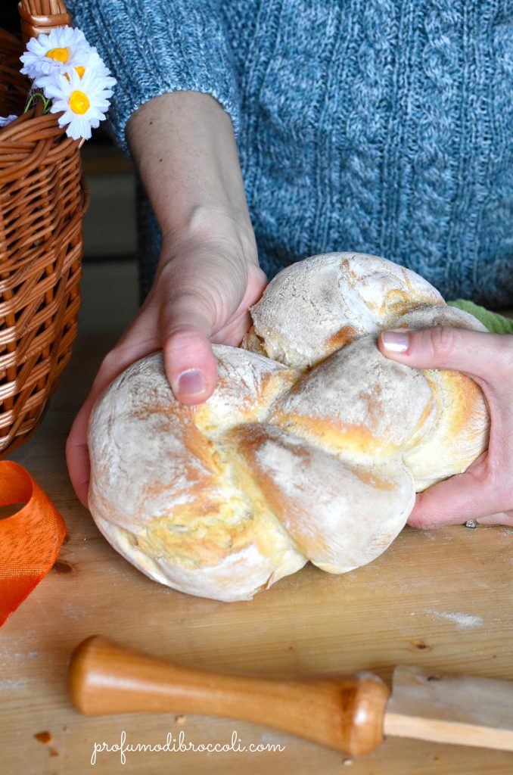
The braided bread loaf at (x=287, y=436), the turned wooden handle at (x=228, y=696): bigger?
The braided bread loaf, in real size.
i need the depth for the turned wooden handle at (x=228, y=696)
In mm, please.
Looks like 549 mm.
